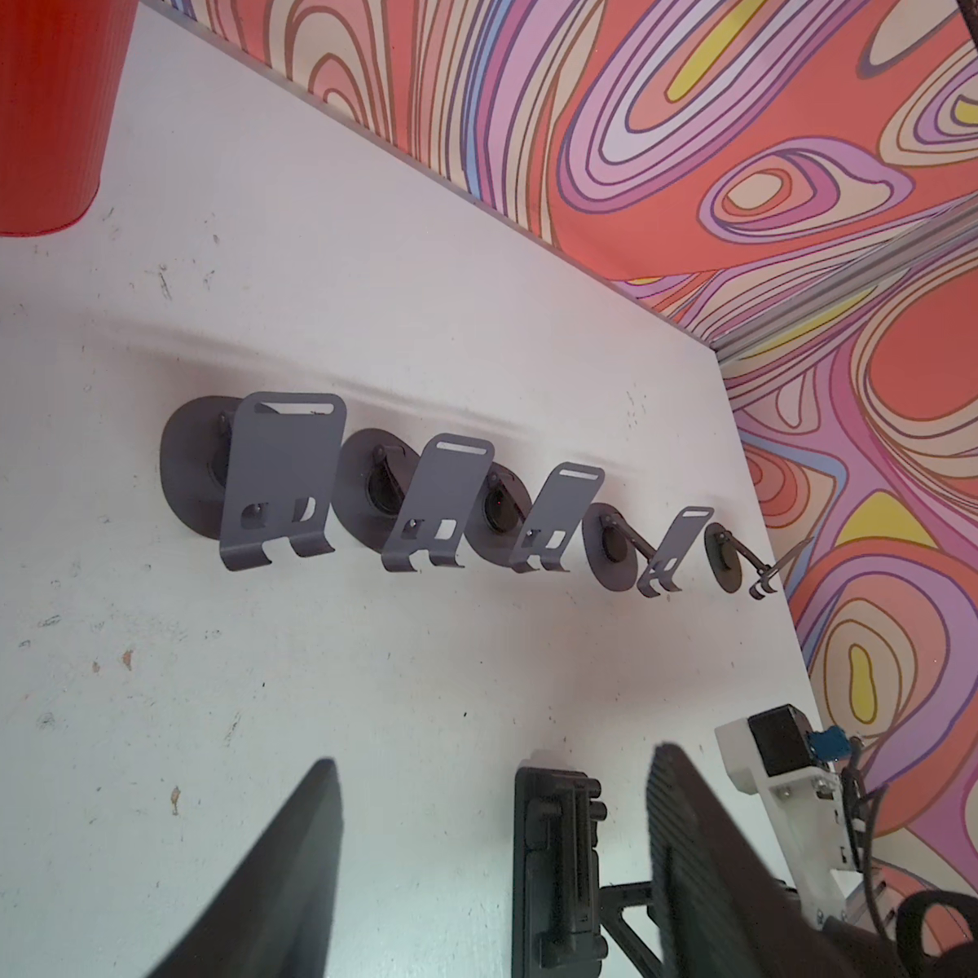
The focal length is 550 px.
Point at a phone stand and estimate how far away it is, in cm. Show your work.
Pixel: (557, 862)
Opposite edges: (512, 872), (599, 873)
Apparent span = √((599 − 512)² + (873 − 872)²) = 87 px
True span ≈ 5.8 cm
Distance from the camera = focal length × true span / apparent span = 550 × 5.8 / 87 = 36.7 cm
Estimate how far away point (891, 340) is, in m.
0.778
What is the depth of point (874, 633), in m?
0.744
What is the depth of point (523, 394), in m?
0.522
